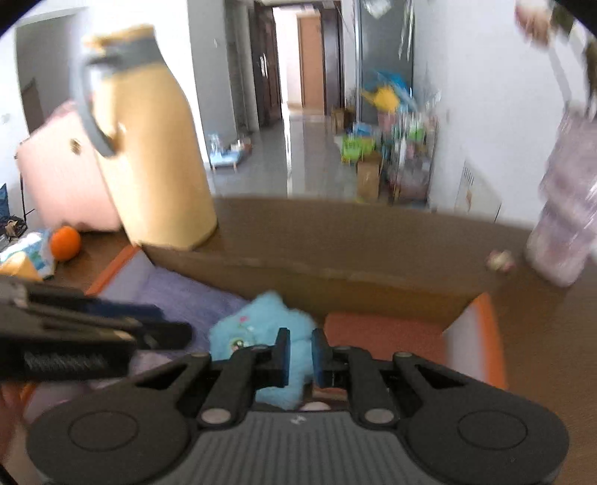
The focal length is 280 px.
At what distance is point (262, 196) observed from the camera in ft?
1.490

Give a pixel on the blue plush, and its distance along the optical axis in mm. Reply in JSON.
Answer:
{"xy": [257, 328], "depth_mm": 207}

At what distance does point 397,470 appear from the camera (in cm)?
4.1

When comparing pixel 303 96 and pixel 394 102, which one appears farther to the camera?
pixel 303 96

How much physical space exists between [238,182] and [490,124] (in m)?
2.082

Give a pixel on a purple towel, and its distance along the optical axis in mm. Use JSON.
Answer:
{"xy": [175, 295], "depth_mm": 238}

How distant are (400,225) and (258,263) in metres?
0.238

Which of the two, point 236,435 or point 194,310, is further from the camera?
point 194,310

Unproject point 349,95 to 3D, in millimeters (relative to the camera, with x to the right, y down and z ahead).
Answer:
(741, -2523, 3451)

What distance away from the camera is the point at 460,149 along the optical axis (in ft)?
3.769

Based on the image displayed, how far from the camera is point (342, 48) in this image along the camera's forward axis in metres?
3.181

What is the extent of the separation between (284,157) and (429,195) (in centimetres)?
163.0

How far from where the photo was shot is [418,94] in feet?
6.271

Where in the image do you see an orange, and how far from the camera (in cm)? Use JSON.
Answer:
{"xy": [65, 243], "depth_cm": 35.2}

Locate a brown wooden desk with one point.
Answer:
[540, 336]

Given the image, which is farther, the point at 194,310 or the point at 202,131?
the point at 202,131

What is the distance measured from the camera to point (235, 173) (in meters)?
2.561

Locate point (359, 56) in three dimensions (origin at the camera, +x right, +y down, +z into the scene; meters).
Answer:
(0.576, -2.013, 2.039)

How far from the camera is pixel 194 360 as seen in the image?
3.46 inches

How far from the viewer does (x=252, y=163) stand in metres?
2.719

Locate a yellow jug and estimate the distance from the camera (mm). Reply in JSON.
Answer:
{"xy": [156, 157], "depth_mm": 269}

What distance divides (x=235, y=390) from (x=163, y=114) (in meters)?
0.305

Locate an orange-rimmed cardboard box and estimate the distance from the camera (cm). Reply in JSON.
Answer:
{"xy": [335, 295], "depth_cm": 22.5}
